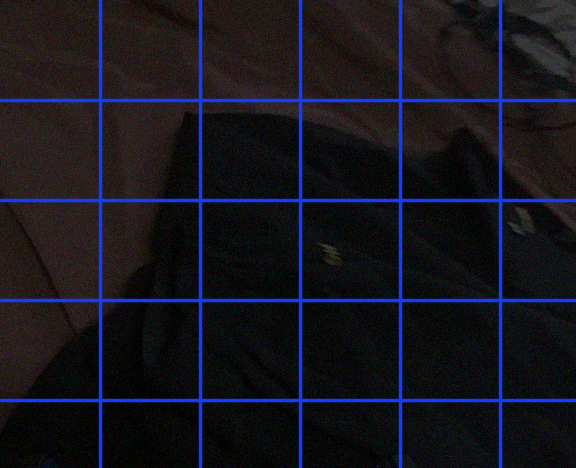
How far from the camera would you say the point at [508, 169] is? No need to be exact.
520 mm
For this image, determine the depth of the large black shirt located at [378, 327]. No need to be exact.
299 mm
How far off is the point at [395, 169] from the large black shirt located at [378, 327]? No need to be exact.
160 mm
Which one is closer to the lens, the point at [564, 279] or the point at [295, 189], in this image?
the point at [295, 189]
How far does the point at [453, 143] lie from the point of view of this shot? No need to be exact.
442 mm
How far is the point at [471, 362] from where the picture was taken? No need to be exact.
317 mm
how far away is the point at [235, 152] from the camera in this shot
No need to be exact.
344 mm
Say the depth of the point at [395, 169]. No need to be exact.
412 mm
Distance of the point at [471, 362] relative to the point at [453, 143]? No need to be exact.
206 mm
